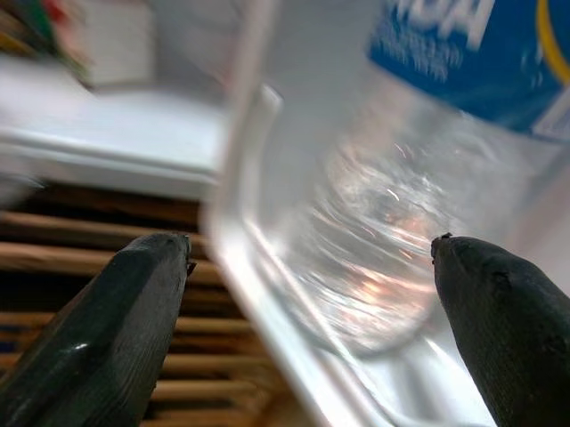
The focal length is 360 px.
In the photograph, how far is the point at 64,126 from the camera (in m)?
0.287

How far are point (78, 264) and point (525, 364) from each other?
0.260 m

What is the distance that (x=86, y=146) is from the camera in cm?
27.8

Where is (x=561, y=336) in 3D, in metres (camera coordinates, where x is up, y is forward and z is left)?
(-0.020, 0.057, -0.045)

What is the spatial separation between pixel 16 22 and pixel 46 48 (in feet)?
0.093

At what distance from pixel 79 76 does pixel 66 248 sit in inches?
6.76

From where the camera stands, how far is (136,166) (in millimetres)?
288

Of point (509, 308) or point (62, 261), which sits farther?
point (62, 261)

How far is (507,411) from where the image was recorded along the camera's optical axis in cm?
6.8

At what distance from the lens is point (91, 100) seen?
0.331 metres

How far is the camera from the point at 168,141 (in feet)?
1.034

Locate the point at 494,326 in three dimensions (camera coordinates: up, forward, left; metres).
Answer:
(-0.024, 0.071, -0.042)

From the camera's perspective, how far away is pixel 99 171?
281 millimetres

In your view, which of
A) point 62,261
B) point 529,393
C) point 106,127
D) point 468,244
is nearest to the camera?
point 529,393

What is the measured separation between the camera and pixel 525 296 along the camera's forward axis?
65mm

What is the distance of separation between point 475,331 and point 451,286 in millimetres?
14

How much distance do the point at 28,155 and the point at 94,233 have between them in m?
0.074

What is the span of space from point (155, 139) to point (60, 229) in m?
0.106

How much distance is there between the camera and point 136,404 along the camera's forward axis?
0.068 m

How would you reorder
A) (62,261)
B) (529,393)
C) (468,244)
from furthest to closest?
(62,261) → (468,244) → (529,393)

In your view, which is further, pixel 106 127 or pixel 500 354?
pixel 106 127

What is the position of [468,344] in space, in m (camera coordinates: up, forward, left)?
(-0.031, 0.081, -0.042)

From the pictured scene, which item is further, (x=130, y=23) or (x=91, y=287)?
(x=130, y=23)
